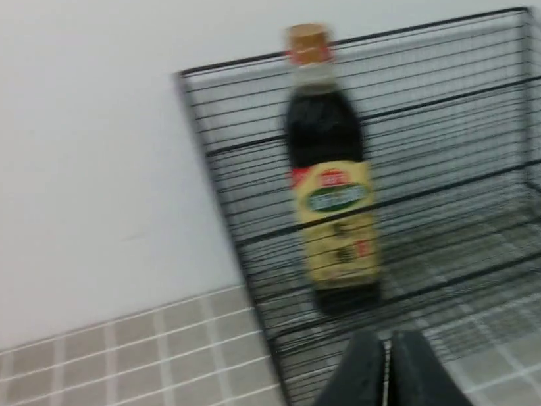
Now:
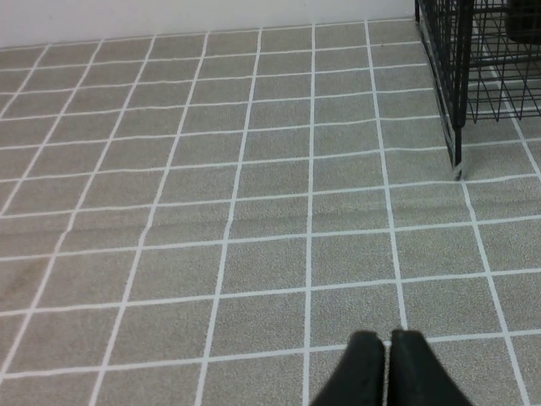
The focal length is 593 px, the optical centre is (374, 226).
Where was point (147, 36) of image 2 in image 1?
[1, 351]
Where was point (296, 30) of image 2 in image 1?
[140, 320]
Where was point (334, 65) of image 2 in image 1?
[179, 350]
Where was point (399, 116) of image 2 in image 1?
[241, 393]
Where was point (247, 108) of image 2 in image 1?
out of view
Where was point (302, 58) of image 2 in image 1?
[149, 348]
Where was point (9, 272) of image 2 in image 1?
out of view
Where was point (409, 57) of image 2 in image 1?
[244, 326]
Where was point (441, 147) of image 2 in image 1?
out of view
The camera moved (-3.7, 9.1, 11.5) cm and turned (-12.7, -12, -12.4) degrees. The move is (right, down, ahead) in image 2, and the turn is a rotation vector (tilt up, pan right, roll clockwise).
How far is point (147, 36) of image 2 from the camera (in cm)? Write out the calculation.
In image 1: (1, 351)
Lens distortion: small
Without the rotation = (1, 351) rotated by (12.7, 12, 12.4) degrees = (155, 151)
Shift in y = 151 - 36 = 115 px
Pixels from centre = 151 - 226 = -75 px
Depth = (focal length * move down - pixels from centre * move ahead) / shift = (593 * 9.1 - (-75) * 11.5) / 115 = (5396.3 - (-862.5)) / 115 = 6258.8 / 115 = 54.4 cm
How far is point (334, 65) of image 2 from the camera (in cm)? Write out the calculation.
In image 1: (179, 350)
Lens distortion: small
Without the rotation = (179, 350) rotated by (12.7, 12, 12.4) degrees = (304, 186)
Shift in y = 186 - 65 = 121 px
Pixels from centre = 186 - 226 = -40 px
Depth = (focal length * move down - pixels from centre * move ahead) / shift = (593 * 9.1 - (-40) * 11.5) / 121 = (5396.3 - (-460)) / 121 = 5856.3 / 121 = 48.4 cm
